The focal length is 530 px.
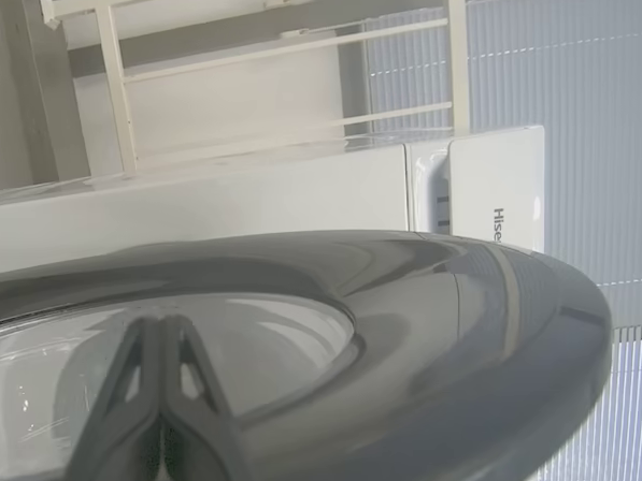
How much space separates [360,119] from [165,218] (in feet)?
2.260

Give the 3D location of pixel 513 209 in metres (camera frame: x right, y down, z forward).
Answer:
(0.154, -0.025, 0.487)

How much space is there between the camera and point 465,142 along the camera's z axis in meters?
0.470

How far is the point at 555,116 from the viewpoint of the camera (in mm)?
1224

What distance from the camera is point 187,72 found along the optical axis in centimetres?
99.4

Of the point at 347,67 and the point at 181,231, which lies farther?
the point at 347,67

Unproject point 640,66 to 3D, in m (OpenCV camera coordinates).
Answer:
(0.626, -0.353, 1.224)

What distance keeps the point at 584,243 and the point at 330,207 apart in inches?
39.83

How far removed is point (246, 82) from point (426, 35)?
0.344m

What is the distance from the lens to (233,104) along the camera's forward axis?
1037 millimetres

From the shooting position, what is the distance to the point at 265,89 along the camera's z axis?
1.040 metres

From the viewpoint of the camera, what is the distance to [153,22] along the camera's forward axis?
0.962m

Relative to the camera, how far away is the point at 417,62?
3.522 ft

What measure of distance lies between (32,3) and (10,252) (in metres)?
0.649

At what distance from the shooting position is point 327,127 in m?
1.073

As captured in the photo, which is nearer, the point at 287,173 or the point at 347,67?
the point at 287,173

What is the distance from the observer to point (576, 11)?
1.173 metres

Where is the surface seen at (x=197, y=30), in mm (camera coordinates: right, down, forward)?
(-233, -410, 984)

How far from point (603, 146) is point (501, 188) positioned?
90.4 centimetres

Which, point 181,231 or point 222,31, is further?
point 222,31

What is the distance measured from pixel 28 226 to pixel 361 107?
765mm
